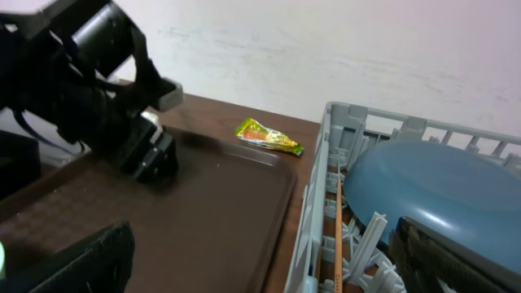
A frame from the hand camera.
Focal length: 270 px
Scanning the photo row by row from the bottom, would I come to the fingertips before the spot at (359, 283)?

No.

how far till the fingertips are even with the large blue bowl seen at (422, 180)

15.3 centimetres.

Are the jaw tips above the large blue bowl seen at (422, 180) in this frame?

No.

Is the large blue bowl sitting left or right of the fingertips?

Right!

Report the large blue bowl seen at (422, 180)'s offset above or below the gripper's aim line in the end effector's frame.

6.9 centimetres down.

